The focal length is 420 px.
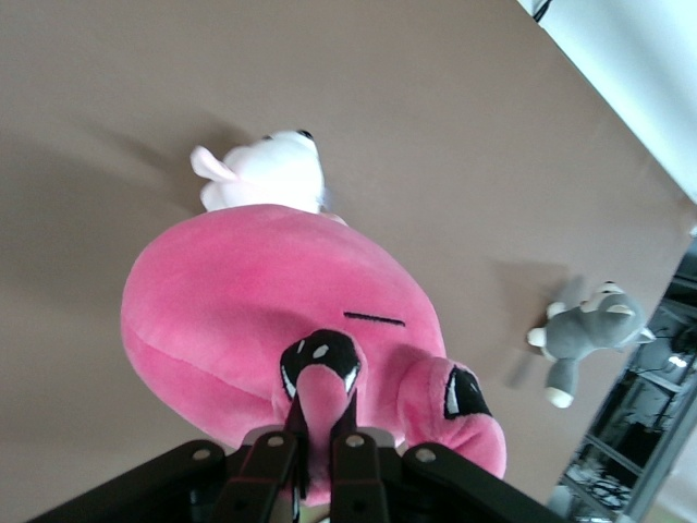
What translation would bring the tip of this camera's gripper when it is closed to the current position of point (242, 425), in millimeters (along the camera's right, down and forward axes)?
(-35, 3, 9)

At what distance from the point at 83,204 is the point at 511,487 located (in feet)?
1.710

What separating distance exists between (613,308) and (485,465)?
30.58 inches

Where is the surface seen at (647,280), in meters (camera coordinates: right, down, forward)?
(0.750, 0.036, 1.061)

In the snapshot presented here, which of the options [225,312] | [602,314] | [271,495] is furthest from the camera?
[602,314]

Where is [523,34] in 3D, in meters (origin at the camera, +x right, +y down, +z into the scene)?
(0.277, -0.375, 0.677)

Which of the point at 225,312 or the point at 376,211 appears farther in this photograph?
the point at 376,211

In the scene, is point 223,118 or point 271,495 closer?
point 271,495

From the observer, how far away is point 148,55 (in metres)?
0.461

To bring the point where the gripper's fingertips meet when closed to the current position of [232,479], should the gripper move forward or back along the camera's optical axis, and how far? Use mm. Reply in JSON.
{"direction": "back", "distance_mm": 68}

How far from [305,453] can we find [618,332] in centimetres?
83.7

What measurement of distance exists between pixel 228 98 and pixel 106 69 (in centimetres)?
12.9

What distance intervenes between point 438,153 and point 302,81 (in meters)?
0.245

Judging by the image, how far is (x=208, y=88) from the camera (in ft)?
1.633

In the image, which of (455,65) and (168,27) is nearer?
(168,27)

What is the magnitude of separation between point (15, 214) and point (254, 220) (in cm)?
39.1

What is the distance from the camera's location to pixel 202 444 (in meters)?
0.115

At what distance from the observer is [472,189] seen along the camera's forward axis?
2.363 feet

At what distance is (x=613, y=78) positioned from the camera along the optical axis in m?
0.791

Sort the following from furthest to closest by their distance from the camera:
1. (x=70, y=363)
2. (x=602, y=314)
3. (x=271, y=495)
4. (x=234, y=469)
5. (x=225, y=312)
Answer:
(x=602, y=314) > (x=70, y=363) > (x=225, y=312) > (x=234, y=469) > (x=271, y=495)

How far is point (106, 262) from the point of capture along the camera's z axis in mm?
500

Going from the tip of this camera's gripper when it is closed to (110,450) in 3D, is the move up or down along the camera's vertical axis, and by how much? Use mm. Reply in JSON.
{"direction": "down", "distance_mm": 186}

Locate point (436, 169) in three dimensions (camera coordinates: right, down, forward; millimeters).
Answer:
(135, -155, 675)

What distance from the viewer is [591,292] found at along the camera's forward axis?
963mm

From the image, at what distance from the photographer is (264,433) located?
129 millimetres

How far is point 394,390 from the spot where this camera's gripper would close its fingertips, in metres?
0.034

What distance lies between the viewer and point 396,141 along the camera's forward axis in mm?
630
